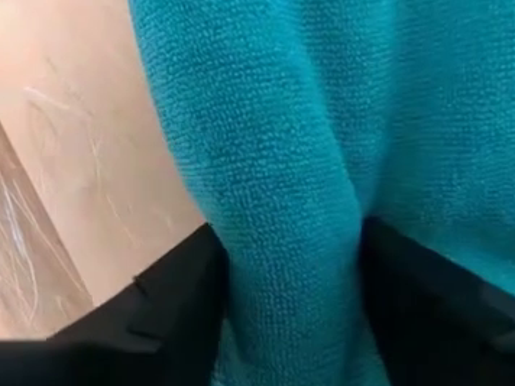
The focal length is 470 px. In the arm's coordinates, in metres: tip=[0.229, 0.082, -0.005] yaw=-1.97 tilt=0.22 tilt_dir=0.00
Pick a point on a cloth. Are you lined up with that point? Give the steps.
Cloth: at (430, 61)
Where the gripper would land: (299, 243)
Gap right in the image ≈ 0.027 m
Gap up in the image ≈ 0.042 m
Image right, in the arm's axes = (cos(yaw), sin(yaw)) = (cos(-1.97), sin(-1.97)) = (-0.389, -0.921)
Image up, in the arm's axes = (-sin(yaw), cos(yaw)) = (0.921, -0.389)
Move = gap right × image right + gap up × image up = 0.027 × (-0.389, -0.921) + 0.042 × (0.921, -0.389) = (0.028, -0.041) m
Target = tip + move = (0.229, 0.082) + (0.028, -0.041) = (0.257, 0.041) m
Distance to move = √(0.028² + (-0.041)²) = 0.050 m
Lined up (within 0.02 m)? 0.050 ≥ 0.02, so no
